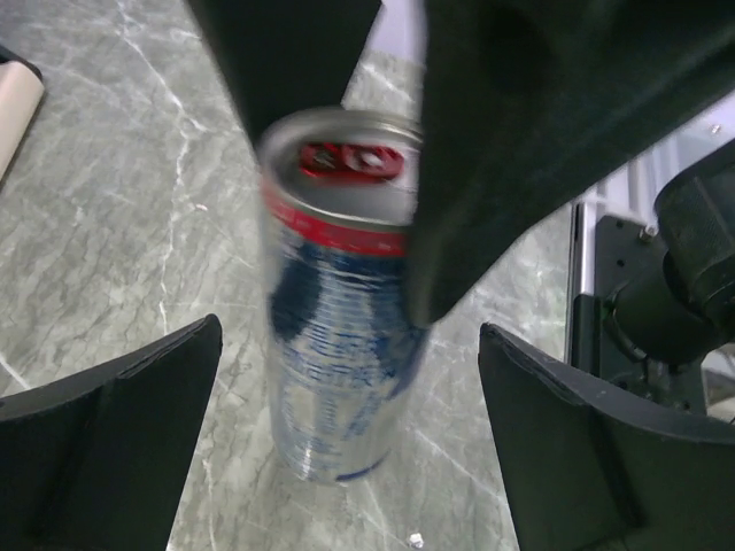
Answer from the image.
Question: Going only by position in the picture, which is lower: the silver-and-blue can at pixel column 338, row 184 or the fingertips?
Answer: The fingertips

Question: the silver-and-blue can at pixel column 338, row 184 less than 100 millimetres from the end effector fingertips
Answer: Yep

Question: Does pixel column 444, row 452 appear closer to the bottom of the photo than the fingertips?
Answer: Yep

